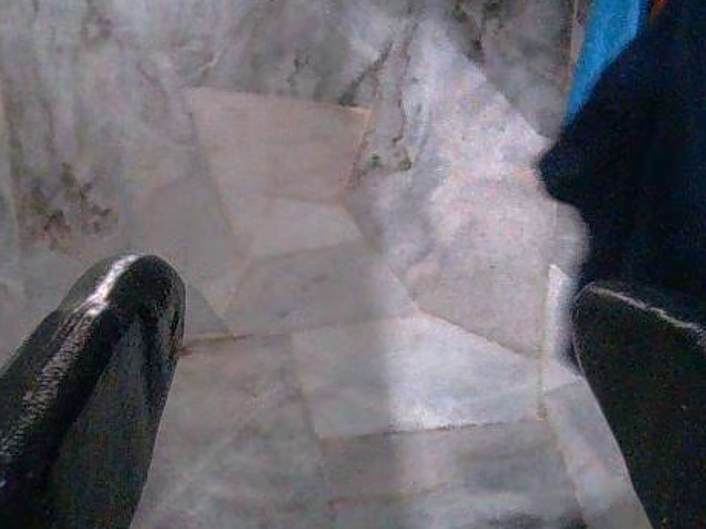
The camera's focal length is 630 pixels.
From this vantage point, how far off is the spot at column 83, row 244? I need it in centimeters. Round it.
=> 88cm
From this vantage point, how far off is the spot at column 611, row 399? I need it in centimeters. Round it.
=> 9cm
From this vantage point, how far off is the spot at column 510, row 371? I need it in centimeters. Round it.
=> 75cm
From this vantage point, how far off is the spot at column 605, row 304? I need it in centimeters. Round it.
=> 9cm
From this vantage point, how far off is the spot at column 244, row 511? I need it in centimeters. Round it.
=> 69cm
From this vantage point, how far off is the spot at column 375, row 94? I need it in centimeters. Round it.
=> 101cm
